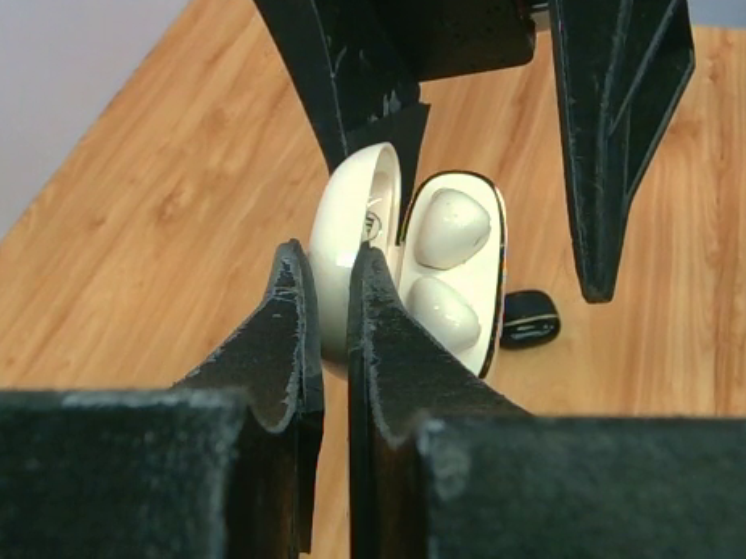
The distance between the lens and the charging case at (x=358, y=208) is 14.1 cm.
The physical width of the white earbud at (x=453, y=232) comes out to 1.7 cm.
Taking depth into account, the charging case at (x=358, y=208) and the white earbud at (x=453, y=232) are 2.1 cm apart.
